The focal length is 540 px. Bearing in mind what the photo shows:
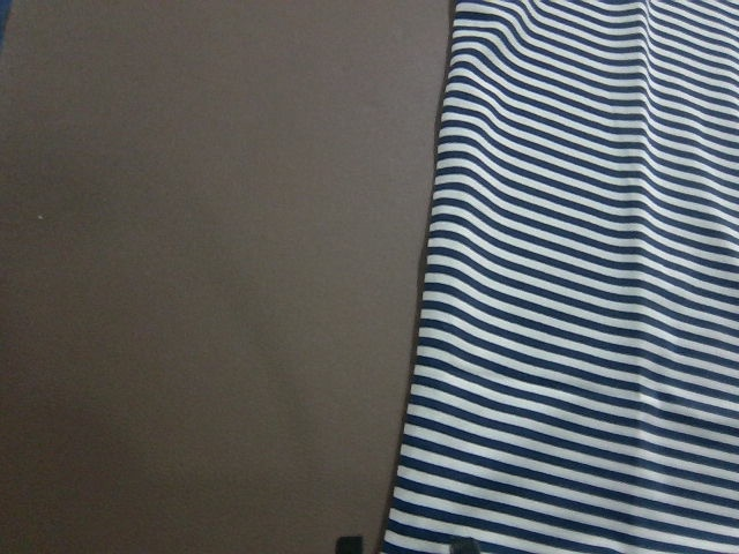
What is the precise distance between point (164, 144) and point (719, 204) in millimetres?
213

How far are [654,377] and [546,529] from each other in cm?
6.6

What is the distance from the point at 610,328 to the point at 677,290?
33 mm

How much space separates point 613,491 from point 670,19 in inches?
7.93

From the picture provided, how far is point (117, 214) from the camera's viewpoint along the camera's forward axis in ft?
0.56

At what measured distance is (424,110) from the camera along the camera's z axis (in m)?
0.20

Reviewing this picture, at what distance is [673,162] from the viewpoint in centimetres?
21.7

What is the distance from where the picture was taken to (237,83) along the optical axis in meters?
0.19

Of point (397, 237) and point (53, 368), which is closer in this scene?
point (53, 368)

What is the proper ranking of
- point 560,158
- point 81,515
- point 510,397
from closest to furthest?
1. point 81,515
2. point 510,397
3. point 560,158

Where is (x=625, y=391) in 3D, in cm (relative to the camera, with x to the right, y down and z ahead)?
(8.9, 3.9, 18.7)

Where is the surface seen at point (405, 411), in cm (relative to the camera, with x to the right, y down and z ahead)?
(1.2, 4.3, 17.4)

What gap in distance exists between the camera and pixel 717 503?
0.602ft

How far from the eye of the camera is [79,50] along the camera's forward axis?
183 mm

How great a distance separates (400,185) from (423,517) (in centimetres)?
11.1

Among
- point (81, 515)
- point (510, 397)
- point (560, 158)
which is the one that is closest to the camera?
point (81, 515)

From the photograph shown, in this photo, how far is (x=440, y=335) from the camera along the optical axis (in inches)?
7.01

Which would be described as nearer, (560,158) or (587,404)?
(587,404)

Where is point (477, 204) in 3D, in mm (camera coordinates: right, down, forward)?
(39, -27, 193)

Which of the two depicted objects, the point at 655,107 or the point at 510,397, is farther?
the point at 655,107

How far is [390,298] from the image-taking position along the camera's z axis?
0.599ft

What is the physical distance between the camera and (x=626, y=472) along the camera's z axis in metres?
0.18

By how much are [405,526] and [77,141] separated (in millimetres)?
161
